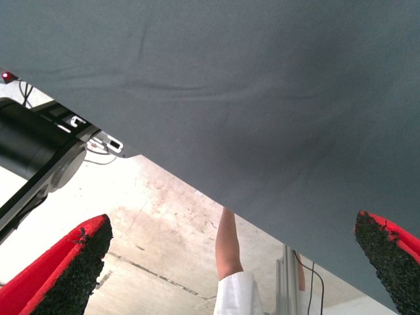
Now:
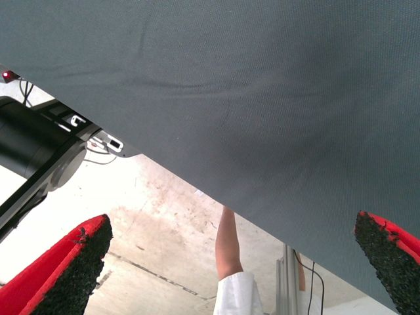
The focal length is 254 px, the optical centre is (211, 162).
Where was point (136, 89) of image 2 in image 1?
[136, 92]
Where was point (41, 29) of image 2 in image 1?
[41, 32]
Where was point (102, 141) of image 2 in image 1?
[101, 142]
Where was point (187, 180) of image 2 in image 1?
[187, 181]
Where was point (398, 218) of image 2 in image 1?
[397, 219]
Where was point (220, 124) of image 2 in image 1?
[220, 126]
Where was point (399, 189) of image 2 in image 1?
[398, 190]
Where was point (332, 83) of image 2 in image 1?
[330, 86]
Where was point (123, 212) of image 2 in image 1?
[123, 212]
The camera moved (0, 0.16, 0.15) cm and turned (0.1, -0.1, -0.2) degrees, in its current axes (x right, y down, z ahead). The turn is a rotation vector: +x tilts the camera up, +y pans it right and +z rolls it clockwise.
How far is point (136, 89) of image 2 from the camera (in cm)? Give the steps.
Same point in image 1: (136, 92)
Lens distortion: small
With the camera's turn undone = (136, 92) rotated by (-0.1, 0.1, 0.2) degrees = (137, 92)
Parallax in y = 92 - 89 = 3 px, too small to triangulate
Depth by eye ~ 19.3 cm
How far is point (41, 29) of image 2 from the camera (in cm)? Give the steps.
Same point in image 1: (41, 32)
Lens distortion: small
With the camera's turn undone = (41, 32) rotated by (-0.1, 0.1, 0.2) degrees = (42, 32)
Parallax in y = 32 - 29 = 3 px, too small to triangulate
Depth by eye ~ 17.6 cm
